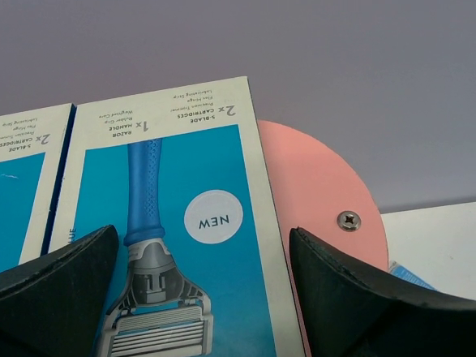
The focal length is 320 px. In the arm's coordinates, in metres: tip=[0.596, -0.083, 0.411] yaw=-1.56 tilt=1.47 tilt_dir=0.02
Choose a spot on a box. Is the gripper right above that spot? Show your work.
Box: pixel (165, 165)
Going straight down, the gripper lands at: (204, 232)
Error right in the image ≈ -0.022 m
Error up in the image ≈ 0.039 m
Image right, in the arm's axes = (cos(yaw), sin(yaw)) = (cos(-1.56), sin(-1.56)) = (0.011, -1.000)
Image up, in the arm's axes = (-sin(yaw), cos(yaw)) = (1.000, 0.011)
Move = error right × image right + error up × image up = -0.022 × (0.011, -1.000) + 0.039 × (1.000, 0.011) = (0.039, 0.022) m
Target = tip + move = (0.596, -0.083) + (0.039, 0.022) = (0.635, -0.061) m
Length of the move = √(0.039² + 0.022²) = 0.045 m
Lined up (within 0.02 m)? 0.045 ≥ 0.02, so no
